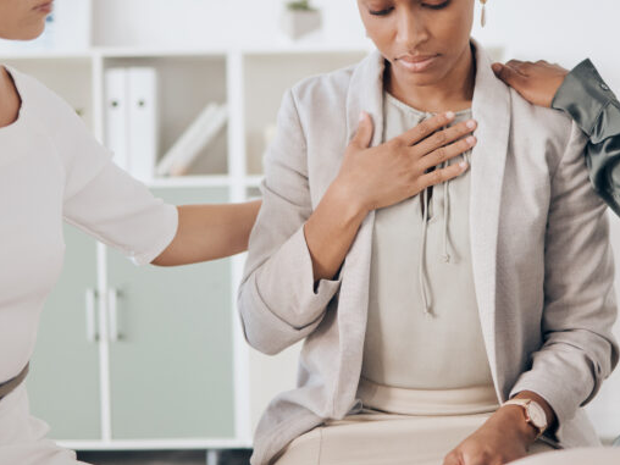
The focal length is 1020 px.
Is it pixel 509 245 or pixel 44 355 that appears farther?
pixel 44 355

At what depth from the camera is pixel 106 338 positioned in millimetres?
3313

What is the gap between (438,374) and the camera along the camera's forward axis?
1396 mm

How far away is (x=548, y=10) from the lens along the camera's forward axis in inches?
137

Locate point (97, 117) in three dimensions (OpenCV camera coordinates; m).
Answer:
(-0.68, -0.37, 3.32)

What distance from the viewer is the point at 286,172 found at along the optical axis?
4.84 feet

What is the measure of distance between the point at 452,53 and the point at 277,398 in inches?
22.0

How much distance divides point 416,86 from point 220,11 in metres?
2.27

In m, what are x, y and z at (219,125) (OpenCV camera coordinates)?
(-0.30, -0.35, 3.36)

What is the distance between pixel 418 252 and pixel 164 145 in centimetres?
231

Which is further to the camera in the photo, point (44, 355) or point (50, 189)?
point (44, 355)

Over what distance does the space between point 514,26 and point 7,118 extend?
98.5 inches

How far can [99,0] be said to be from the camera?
3.65 metres

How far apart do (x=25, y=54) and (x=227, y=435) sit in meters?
1.39

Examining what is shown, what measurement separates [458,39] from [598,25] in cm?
228

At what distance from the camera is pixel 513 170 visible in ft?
4.53

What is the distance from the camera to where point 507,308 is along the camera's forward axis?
1359 mm

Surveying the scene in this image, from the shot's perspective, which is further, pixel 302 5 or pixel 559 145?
pixel 302 5

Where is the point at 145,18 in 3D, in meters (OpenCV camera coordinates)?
(-0.58, -0.76, 3.64)

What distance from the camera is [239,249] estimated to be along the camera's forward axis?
159 centimetres

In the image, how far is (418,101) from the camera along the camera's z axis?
4.83ft
